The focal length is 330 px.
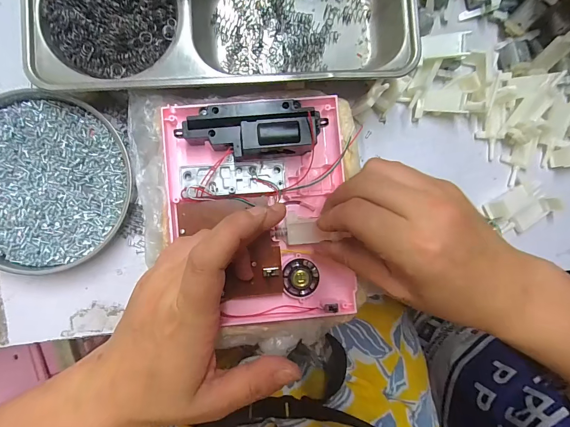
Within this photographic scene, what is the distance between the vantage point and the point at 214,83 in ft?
0.811

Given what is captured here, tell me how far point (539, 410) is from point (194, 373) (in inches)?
22.48

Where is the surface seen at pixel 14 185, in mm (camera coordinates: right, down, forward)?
(-212, -22, 244)

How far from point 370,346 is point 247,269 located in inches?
8.11

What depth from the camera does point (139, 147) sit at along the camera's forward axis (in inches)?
9.30

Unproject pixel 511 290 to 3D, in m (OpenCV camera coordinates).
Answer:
(0.128, 0.044, 0.194)

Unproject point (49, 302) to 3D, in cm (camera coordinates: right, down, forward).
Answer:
(-19.2, 7.3, 25.6)

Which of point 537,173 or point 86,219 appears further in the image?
point 537,173

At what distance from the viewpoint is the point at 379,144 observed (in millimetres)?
294

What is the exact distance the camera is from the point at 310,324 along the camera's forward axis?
0.814ft

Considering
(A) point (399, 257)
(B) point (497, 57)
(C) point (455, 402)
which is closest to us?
(A) point (399, 257)

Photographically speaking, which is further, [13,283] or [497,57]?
[497,57]

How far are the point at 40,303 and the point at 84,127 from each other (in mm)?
148

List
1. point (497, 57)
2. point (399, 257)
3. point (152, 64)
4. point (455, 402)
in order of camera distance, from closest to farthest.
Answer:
point (399, 257)
point (152, 64)
point (497, 57)
point (455, 402)

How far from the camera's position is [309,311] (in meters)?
0.245

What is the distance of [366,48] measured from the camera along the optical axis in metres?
0.282

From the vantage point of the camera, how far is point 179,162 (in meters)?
0.245

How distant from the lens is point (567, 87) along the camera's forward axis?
0.314 meters

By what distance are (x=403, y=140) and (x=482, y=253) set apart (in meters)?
0.142

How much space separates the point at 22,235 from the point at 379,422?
365mm

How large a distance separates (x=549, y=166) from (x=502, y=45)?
11.6 centimetres

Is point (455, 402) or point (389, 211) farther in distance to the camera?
point (455, 402)

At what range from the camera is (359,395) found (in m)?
0.346
